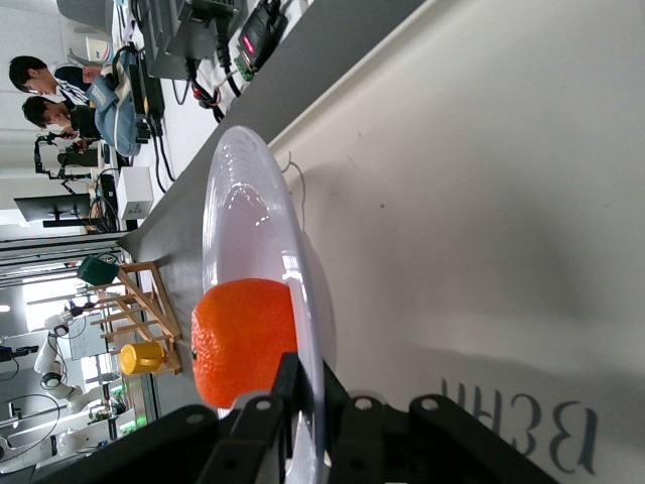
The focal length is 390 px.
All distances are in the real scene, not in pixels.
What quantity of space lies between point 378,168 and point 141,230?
103.6 centimetres

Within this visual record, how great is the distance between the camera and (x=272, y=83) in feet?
1.128

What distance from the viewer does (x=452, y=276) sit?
197mm

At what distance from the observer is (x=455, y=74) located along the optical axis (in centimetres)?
18.3

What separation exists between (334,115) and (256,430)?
8.37 inches

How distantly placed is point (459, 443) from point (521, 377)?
0.092 m

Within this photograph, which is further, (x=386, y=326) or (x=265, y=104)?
(x=265, y=104)

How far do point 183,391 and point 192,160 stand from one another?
0.546 meters

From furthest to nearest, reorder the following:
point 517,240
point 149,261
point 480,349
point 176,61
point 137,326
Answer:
1. point 149,261
2. point 137,326
3. point 176,61
4. point 480,349
5. point 517,240

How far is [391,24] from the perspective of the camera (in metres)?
0.218

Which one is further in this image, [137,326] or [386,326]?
[137,326]

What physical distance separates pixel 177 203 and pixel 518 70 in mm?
654

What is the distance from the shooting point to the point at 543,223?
156mm

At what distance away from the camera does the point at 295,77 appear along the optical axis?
31.0cm

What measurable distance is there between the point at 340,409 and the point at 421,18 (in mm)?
183

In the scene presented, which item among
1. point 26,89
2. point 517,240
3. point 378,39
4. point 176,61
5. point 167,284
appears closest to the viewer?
point 517,240

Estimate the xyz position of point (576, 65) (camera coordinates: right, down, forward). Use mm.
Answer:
(91, -65, 140)

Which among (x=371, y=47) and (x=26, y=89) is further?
(x=26, y=89)

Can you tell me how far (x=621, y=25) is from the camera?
5.06 inches

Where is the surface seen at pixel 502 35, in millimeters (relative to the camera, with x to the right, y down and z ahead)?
(74, -87, 162)

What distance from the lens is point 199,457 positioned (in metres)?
0.106

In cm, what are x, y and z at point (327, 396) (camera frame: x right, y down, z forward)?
(0.0, 5.0, 12.6)

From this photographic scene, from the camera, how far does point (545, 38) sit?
0.487ft
